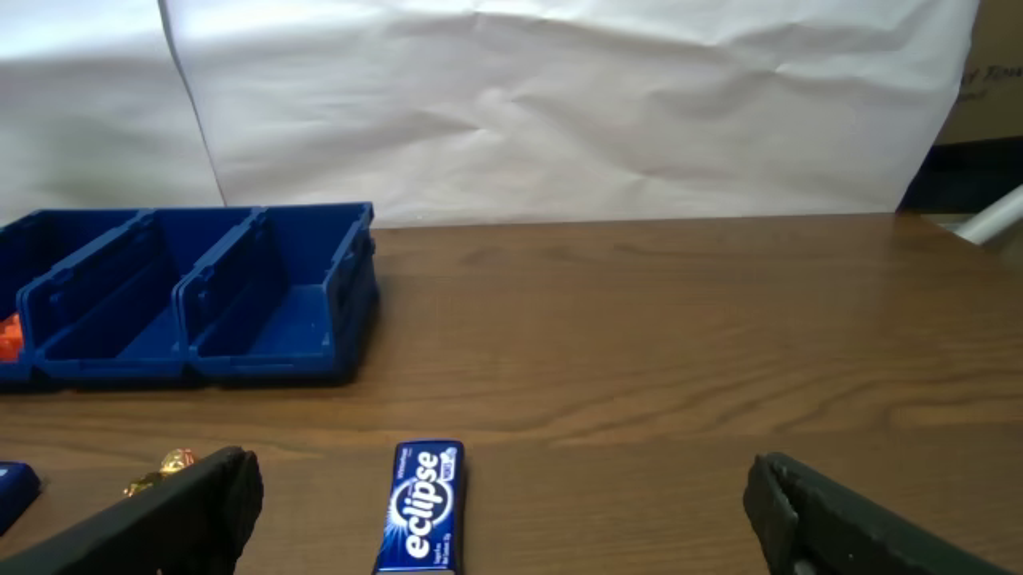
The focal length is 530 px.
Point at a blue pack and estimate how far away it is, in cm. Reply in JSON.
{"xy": [421, 548], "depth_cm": 24.4}
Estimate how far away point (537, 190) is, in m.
0.609
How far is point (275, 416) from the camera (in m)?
0.351
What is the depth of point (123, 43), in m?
0.502
